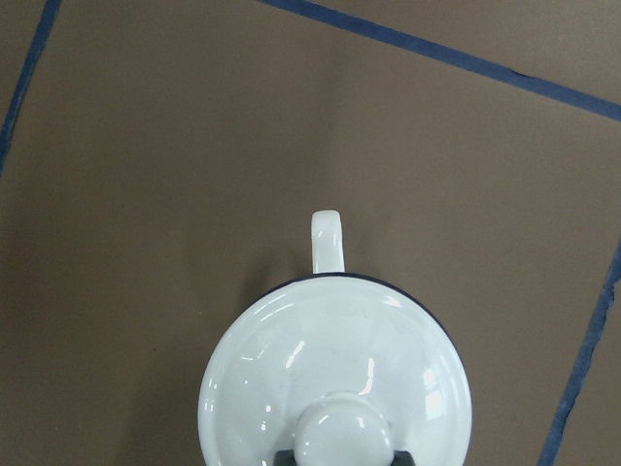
Range to point <362, 235>?
286 mm.
Point to the lid, then give the depth in millimeters.
<335, 383>, 175 mm
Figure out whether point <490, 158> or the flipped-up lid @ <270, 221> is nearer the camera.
Not in this picture.
